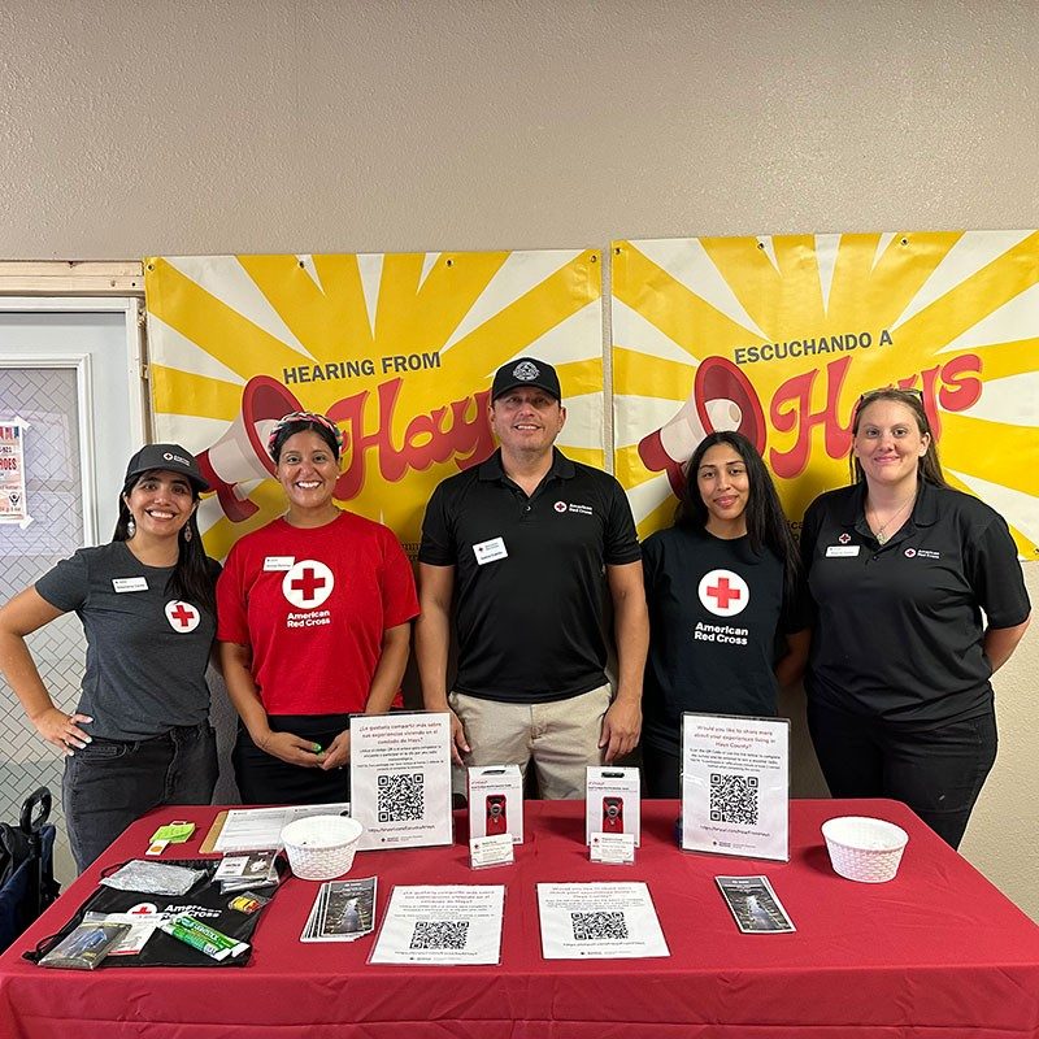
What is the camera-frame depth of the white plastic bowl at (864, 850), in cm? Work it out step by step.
Edges: (823, 839), (908, 839)
Physical size across the line of sight: about 14.3 cm
Size in pixels = 908 - 823 = 85 px
Focal length: about 850 px
Distance = focal length * physical size / size in pixels = 850 * 14.3 / 85 = 143.0 cm
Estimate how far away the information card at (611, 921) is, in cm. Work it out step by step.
Edges: (539, 922), (659, 921)
Physical size across the line of sight: about 18.4 cm
Size in pixels = sqrt((659 - 539)^2 + (922 - 921)^2) = 120 px
Distance = focal length * physical size / size in pixels = 850 * 18.4 / 120 = 130.3 cm
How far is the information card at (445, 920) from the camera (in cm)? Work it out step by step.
Edges: (380, 926), (503, 926)
Physical size across the line of sight: about 18.7 cm
Size in pixels = 503 - 380 = 123 px
Distance = focal length * physical size / size in pixels = 850 * 18.7 / 123 = 129.2 cm
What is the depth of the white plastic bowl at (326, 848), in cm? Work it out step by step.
Edges: (280, 836), (361, 836)
Physical size across the line of sight: about 13.8 cm
Size in pixels = 361 - 280 = 81 px
Distance = focal length * physical size / size in pixels = 850 * 13.8 / 81 = 144.8 cm
